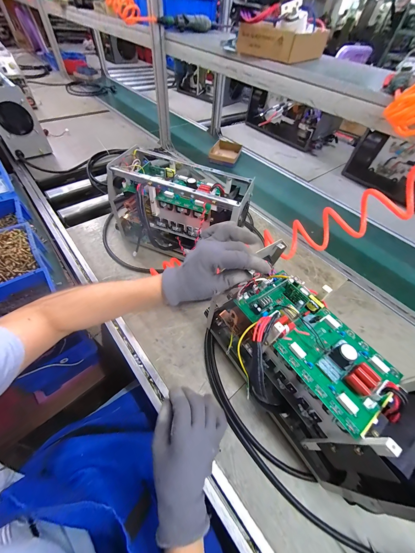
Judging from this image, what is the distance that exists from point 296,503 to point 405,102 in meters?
0.685

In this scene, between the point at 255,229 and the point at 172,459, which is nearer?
the point at 172,459

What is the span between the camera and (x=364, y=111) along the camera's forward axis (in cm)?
47.4

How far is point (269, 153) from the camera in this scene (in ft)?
3.909

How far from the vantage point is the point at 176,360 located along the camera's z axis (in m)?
0.471

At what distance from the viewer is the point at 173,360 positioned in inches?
18.47

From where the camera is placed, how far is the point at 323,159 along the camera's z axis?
117.1cm

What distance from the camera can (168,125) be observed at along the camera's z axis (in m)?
1.013

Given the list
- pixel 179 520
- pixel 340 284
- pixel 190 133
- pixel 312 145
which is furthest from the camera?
pixel 190 133

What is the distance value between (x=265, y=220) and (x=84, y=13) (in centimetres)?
157.1

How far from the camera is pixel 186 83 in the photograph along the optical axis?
168.6 cm

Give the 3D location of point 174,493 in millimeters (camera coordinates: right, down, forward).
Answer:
(-40, 263, 253)

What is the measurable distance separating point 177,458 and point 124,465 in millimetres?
212

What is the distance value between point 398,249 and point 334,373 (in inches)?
28.18

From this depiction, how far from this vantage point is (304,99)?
56.5cm

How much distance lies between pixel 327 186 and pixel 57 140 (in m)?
1.356

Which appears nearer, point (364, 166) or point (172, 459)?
point (172, 459)

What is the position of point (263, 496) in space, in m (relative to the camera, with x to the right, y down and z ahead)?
(0.093, 0.366, 0.349)

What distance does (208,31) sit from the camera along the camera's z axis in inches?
32.78

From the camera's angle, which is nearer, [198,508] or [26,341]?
[198,508]

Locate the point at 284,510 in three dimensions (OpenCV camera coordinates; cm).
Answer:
(12.6, 38.1, 34.1)

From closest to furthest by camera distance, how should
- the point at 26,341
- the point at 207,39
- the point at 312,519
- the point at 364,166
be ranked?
the point at 26,341
the point at 312,519
the point at 207,39
the point at 364,166

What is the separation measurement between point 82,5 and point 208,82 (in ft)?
2.626
